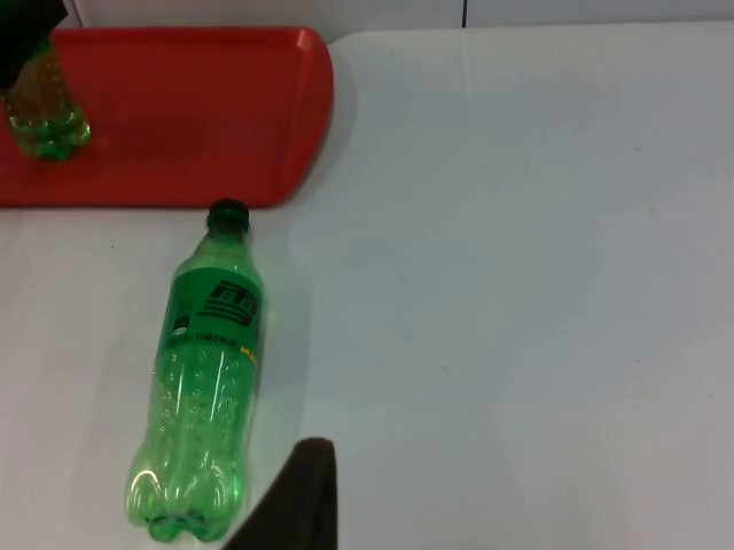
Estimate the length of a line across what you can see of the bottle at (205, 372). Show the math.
Physical span ≈ 6.0 cm
Opposite edges: (157, 361), (256, 384)
Apparent span = √((256 − 157)² + (384 − 361)²) = 102 px
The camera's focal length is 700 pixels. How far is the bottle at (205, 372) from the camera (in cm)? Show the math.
Depth = focal length × physical span / apparent span = 700 × 6.0 / 102 = 41.2 cm
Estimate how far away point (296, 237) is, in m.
0.551
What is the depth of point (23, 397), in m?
0.464
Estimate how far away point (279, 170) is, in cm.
59.6
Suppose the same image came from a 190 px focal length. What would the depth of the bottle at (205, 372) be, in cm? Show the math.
Depth = focal length × physical span / apparent span = 190 × 6.0 / 102 = 11.2 cm
